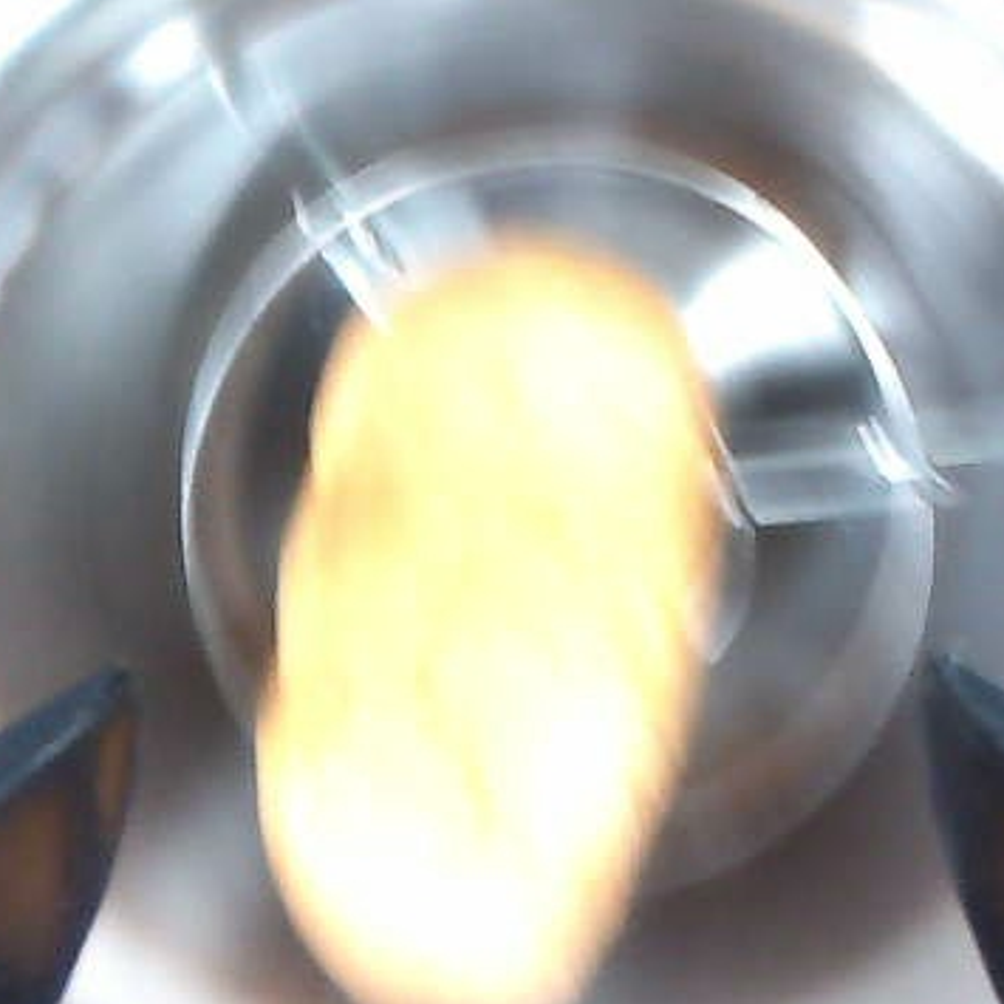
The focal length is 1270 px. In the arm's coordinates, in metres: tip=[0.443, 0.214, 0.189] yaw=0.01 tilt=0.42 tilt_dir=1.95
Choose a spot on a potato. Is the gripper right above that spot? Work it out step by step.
Potato: at (490, 634)
Spot straight below the gripper: (568, 663)
Offset right in the picture ≈ -0.010 m
Offset up in the picture ≈ 0.003 m
Picture right, in the arm's axes = (cos(yaw), sin(yaw)) = (cos(0.01), sin(0.01)) = (1.000, 0.010)
Picture up, in the arm's axes = (-sin(yaw), cos(yaw)) = (-0.010, 1.000)
Move = offset right × picture right + offset up × picture up = -0.010 × (1.000, 0.010) + 0.003 × (-0.010, 1.000) = (-0.010, 0.003) m
Goal = tip + move = (0.443, 0.214) + (-0.010, 0.003) = (0.433, 0.217) m
Distance to move = √((-0.010)² + 0.003²) = 0.010 m
Lined up (within 0.02 m)? 0.010 < 0.02, so yes
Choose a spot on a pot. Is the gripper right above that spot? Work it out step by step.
Pot: at (26, 436)
Spot straight below the gripper: (568, 663)
Offset right in the picture ≈ -0.072 m
Offset up in the picture ≈ 0.025 m
Picture right, in the arm's axes = (cos(yaw), sin(yaw)) = (cos(0.01), sin(0.01)) = (1.000, 0.010)
Picture up, in the arm's axes = (-sin(yaw), cos(yaw)) = (-0.010, 1.000)
Move = offset right × picture right + offset up × picture up = -0.072 × (1.000, 0.010) + 0.025 × (-0.010, 1.000) = (-0.072, 0.024) m
Goal = tip + move = (0.443, 0.214) + (-0.072, 0.024) = (0.371, 0.238) m
Distance to move = √((-0.072)² + 0.024²) = 0.076 m
Lined up (within 0.02 m)? 0.076 ≥ 0.02, so no
